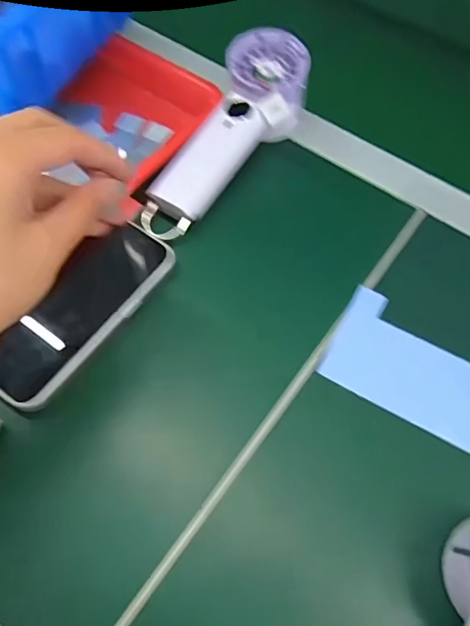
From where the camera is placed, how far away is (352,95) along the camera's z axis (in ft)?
2.429

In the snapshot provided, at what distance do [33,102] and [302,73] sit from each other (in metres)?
0.218

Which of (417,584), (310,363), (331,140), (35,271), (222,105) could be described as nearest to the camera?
(35,271)

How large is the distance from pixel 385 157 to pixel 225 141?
14.6 cm

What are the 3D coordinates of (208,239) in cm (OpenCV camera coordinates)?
(-2.1, -5.9, 38.2)

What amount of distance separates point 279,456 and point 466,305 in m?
0.187

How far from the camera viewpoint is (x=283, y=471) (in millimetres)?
321

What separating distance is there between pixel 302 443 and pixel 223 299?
0.432 ft

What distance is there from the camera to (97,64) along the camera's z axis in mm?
434

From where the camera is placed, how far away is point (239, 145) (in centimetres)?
38.1

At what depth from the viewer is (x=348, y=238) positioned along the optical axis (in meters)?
0.407

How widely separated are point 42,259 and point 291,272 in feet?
0.748

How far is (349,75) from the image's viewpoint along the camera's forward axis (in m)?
0.729

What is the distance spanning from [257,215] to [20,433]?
0.792 ft

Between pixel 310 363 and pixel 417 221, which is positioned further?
pixel 417 221

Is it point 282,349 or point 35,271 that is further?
point 282,349

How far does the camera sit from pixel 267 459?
0.325m

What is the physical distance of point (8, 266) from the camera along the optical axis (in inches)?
8.38

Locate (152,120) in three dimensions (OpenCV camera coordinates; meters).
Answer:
(-0.073, -0.170, 0.424)

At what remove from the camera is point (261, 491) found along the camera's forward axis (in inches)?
12.51

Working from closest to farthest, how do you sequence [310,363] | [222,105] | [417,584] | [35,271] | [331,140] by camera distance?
[35,271] < [417,584] < [310,363] < [222,105] < [331,140]

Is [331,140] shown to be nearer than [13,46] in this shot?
No

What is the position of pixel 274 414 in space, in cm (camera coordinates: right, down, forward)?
(2.6, 6.7, 31.3)
